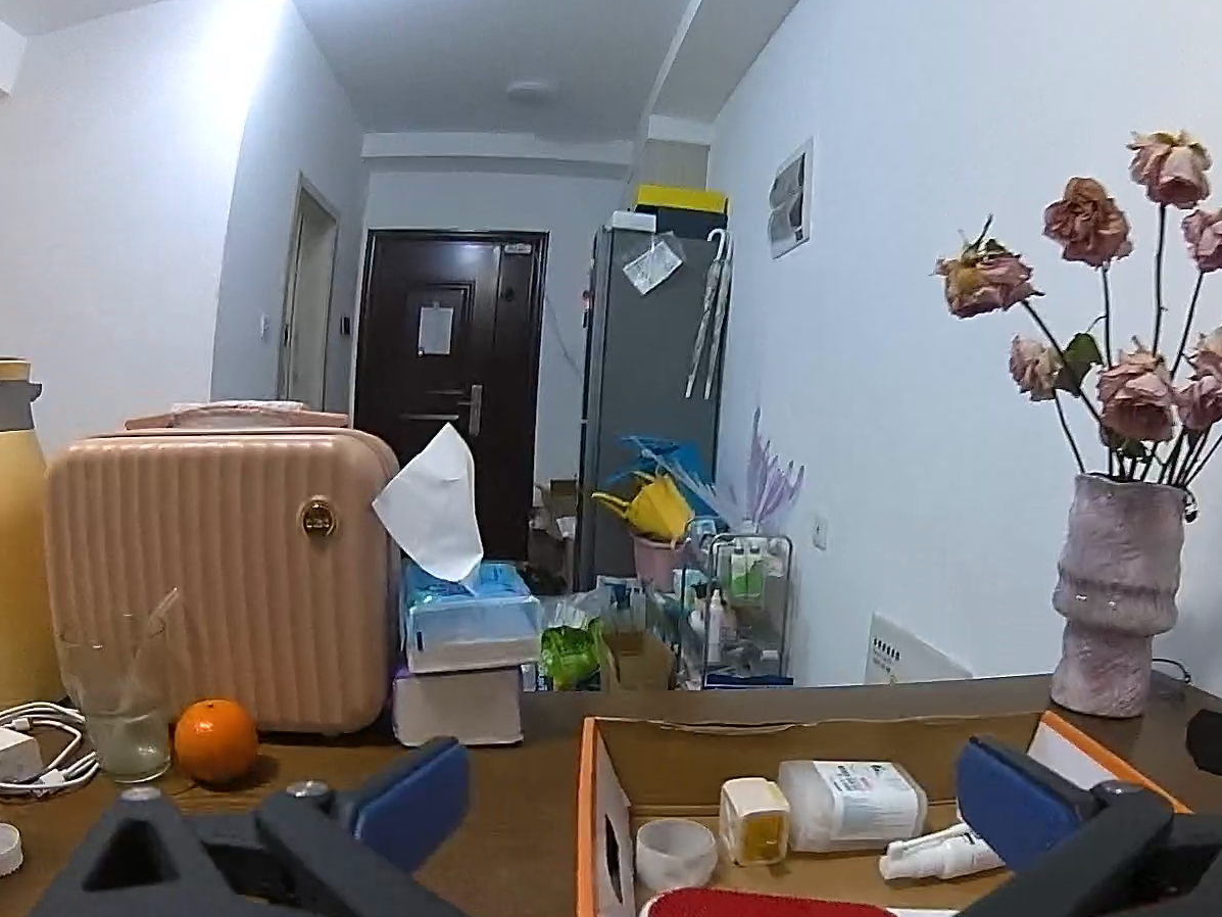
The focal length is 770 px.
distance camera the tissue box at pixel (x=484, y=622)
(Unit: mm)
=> 539 millimeters
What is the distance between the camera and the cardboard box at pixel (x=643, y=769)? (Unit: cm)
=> 47.4 centimeters
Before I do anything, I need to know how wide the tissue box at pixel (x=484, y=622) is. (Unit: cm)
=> 7.0 centimeters
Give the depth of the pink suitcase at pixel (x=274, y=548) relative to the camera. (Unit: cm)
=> 48.3 centimeters
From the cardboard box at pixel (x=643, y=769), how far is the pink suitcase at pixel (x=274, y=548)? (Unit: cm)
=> 30.6 centimeters
